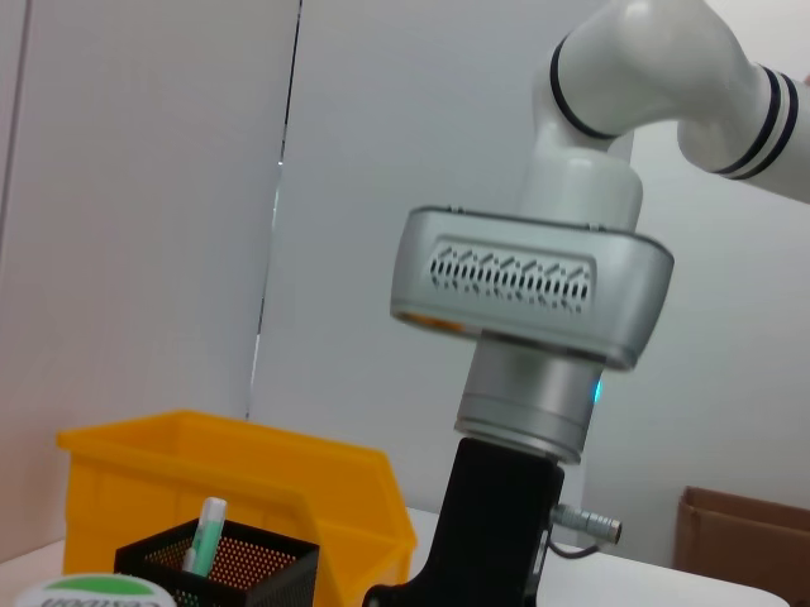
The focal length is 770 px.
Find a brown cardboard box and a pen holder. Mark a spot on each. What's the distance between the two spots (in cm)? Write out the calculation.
Brown cardboard box: pixel (732, 538), depth ≈ 223.8 cm
Pen holder: pixel (251, 568), depth ≈ 40.6 cm
Gap across the image ≈ 116.6 cm
Depth gap = 223.8 - 40.6 = 183.2 cm
Straight-line distance = √(gap across the image² + depth gap²) = √(116.6² + 183.2²) = 217.2 cm
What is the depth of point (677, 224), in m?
2.625
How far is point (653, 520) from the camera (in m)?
2.628
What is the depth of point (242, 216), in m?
0.859
